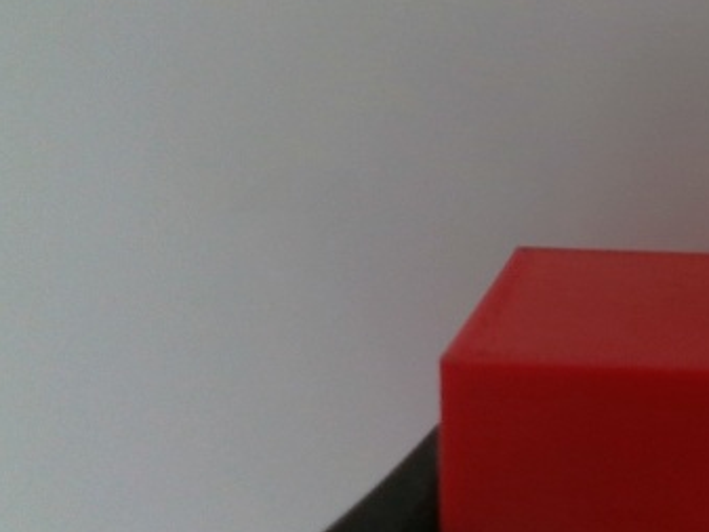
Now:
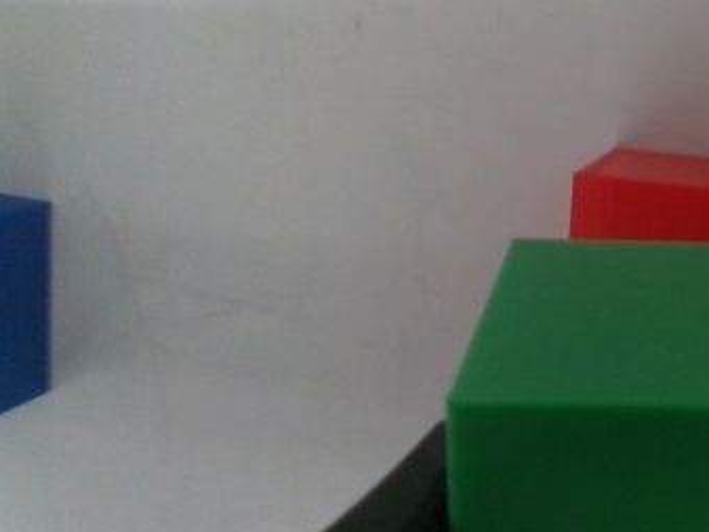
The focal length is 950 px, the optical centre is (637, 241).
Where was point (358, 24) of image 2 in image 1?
out of view
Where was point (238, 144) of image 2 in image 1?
out of view
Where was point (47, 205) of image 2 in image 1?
out of view
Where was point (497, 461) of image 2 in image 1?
moved
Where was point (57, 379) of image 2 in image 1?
out of view
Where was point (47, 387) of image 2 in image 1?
out of view
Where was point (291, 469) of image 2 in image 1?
out of view
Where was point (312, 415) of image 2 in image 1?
out of view
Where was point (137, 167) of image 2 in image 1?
out of view
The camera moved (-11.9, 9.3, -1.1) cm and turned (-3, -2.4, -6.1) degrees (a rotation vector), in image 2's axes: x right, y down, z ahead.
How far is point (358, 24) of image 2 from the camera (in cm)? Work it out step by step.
Match in image 1: out of view, so can't triangulate
Depth by eye ~ 21.4 cm
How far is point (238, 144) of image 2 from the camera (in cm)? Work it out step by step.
Match in image 1: out of view, so can't triangulate
Depth by eye ~ 22.5 cm
